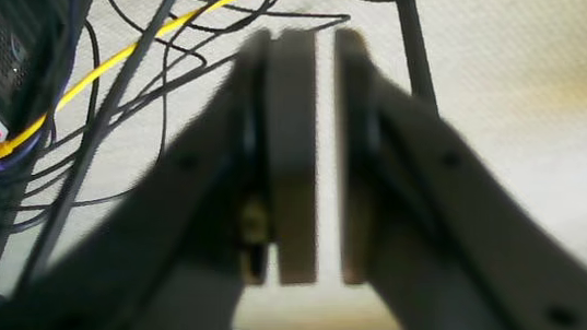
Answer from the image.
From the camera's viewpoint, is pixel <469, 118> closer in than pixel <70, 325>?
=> Nope.
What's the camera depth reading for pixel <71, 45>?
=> 61.7 cm.
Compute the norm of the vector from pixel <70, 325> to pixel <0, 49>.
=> 55.4 cm.
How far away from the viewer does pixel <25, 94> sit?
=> 58.8 cm.
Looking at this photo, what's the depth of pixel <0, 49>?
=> 54.4 cm.
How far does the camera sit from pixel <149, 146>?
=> 106.1 cm.
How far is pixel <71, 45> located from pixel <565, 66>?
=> 69.9 cm.
